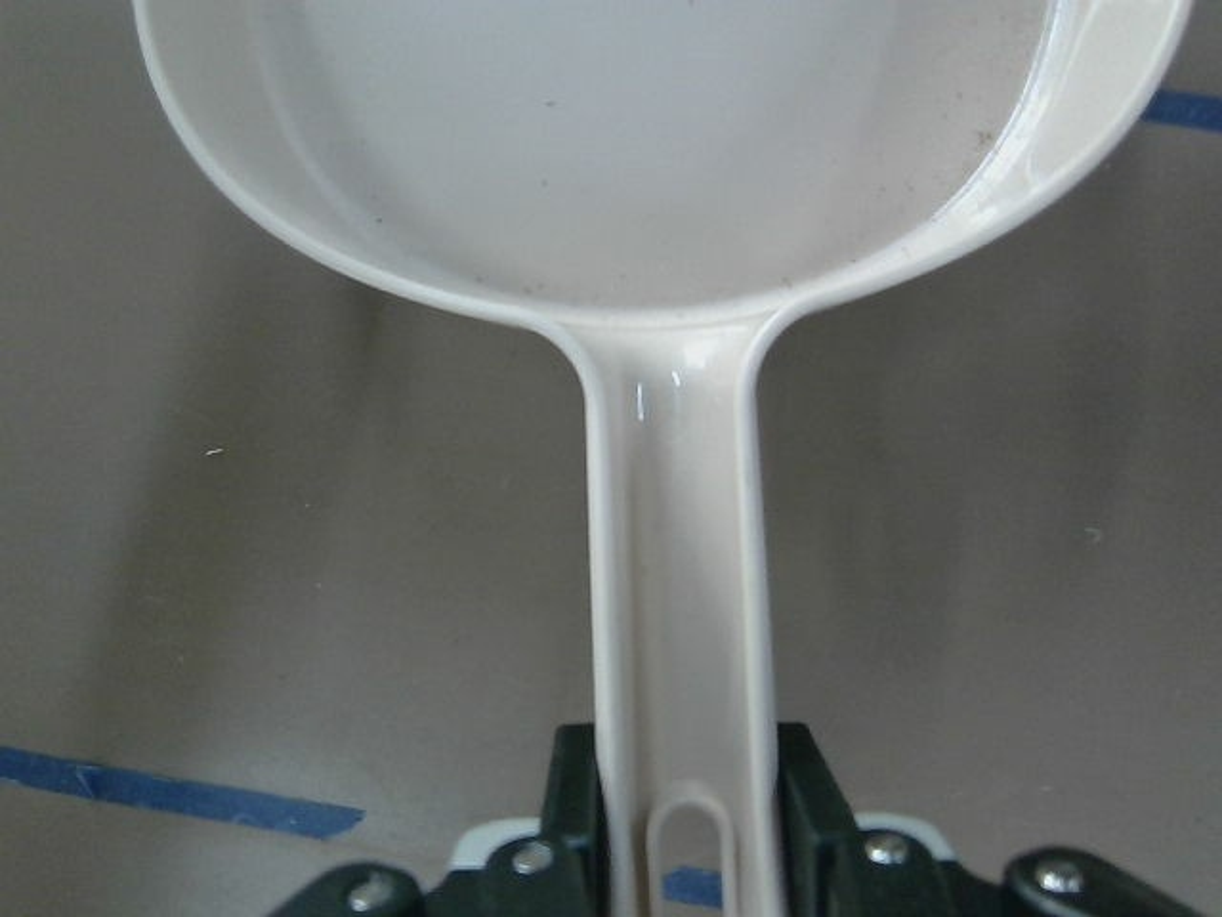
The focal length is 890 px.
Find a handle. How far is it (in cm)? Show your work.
Pixel: (684, 721)
Edges: (595, 626), (767, 618)
Size in pixels = √((767 - 595)² + (626 - 618)²) = 172 px
Physical size ≈ 2.8 cm
Depth = focal length × physical size / size in pixels = 890 × 2.8 / 172 = 14.5 cm
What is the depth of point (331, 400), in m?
0.278
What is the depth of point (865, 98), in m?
0.216
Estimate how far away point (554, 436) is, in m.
0.276
